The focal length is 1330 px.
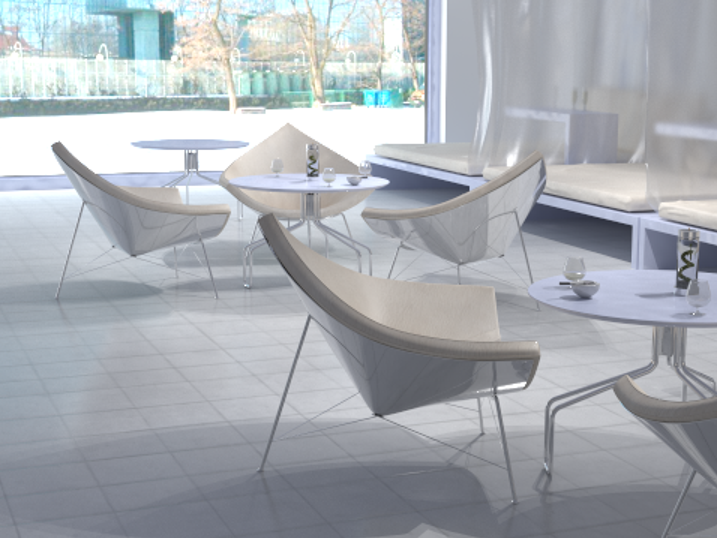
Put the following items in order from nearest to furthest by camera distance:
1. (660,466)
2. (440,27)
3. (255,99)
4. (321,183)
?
1. (660,466)
2. (321,183)
3. (440,27)
4. (255,99)

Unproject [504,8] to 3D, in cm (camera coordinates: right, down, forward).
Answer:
(103, -183, 930)

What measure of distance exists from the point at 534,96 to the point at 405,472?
5.97 metres

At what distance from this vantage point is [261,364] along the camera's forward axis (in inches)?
205

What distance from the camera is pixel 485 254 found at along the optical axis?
20.8 ft

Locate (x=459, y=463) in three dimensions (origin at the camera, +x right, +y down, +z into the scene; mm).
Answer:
(303, 583, 3962)

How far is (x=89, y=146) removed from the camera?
42.7 feet

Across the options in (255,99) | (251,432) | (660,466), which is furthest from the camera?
(255,99)

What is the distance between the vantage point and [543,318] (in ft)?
19.9

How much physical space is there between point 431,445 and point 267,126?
9.72 meters

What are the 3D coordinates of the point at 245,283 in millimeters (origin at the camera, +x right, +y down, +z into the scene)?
(-576, 77, 6862)

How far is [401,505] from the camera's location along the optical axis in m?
3.60

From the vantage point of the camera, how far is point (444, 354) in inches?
134

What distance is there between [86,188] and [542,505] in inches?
136

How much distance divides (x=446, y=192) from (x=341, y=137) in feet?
9.29

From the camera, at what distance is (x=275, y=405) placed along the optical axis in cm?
462

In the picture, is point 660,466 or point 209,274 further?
point 209,274

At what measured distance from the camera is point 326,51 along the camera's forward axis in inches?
538

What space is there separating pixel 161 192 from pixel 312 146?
2.84 feet

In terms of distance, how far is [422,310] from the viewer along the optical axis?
420cm

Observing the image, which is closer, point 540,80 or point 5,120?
point 540,80

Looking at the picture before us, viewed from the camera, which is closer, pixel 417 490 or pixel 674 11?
pixel 417 490

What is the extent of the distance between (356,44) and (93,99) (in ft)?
8.95
